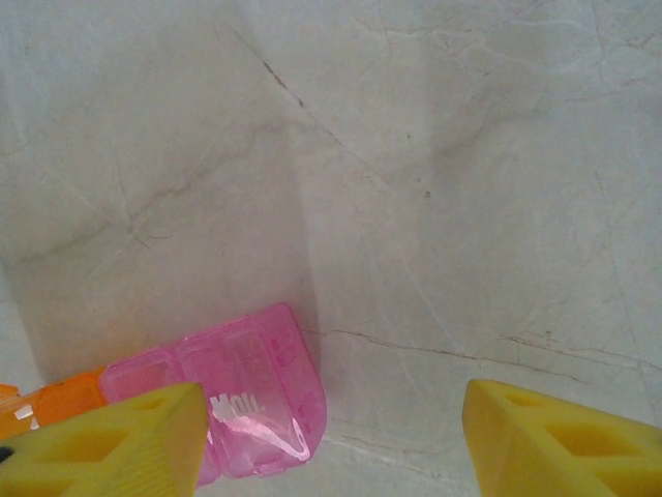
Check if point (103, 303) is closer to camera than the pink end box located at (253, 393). Nope.
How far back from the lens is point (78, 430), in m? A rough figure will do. 0.07 m or so.
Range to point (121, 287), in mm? Close to 137 mm.
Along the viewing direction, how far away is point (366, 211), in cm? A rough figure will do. I'd estimate 11 cm.
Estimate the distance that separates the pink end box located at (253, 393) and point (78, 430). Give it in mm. Around 42 mm.
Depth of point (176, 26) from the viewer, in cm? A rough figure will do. 12 cm.
